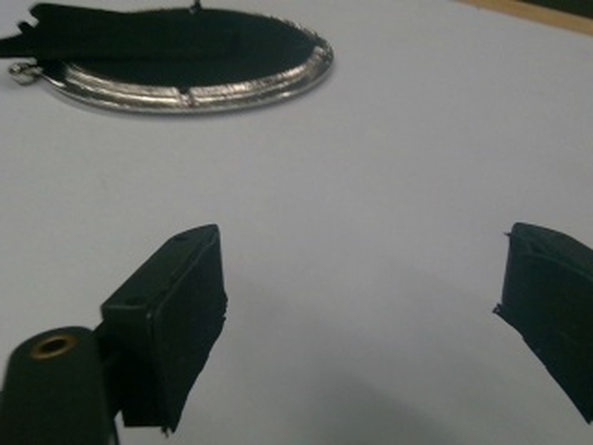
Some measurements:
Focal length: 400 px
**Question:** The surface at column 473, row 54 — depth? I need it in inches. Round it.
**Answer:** 13 in

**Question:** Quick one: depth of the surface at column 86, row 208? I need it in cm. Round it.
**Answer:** 20 cm

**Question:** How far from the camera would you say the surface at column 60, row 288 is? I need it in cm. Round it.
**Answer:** 17 cm

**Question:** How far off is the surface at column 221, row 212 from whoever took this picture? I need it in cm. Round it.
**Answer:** 20 cm

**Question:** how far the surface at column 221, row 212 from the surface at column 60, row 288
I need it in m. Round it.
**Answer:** 0.07 m

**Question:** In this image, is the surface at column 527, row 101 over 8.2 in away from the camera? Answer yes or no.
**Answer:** yes

